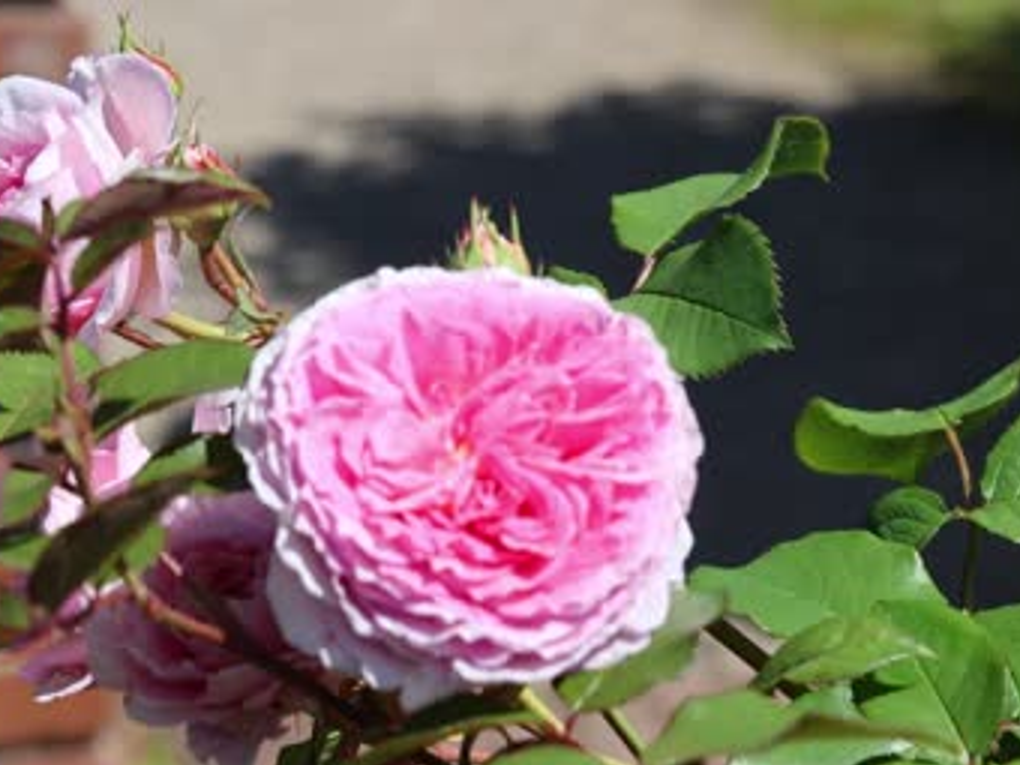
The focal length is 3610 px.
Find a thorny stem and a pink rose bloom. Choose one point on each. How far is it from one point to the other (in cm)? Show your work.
Thorny stem: at (973, 529), depth ≈ 81.6 cm
Pink rose bloom: at (466, 478), depth ≈ 66.7 cm
Difference in the image plane ≈ 11.2 cm
Depth difference = 81.6 - 66.7 = 14.9 cm
Total distance = √(difference in the image plane² + depth difference²) = √(11.2² + 14.9²) = 18.6 cm
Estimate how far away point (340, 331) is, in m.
0.672
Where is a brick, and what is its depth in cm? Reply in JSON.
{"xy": [7, 718], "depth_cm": 178.2}
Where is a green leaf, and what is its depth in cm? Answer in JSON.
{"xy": [904, 427], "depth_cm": 78.0}
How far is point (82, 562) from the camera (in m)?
0.642
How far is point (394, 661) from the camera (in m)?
0.654
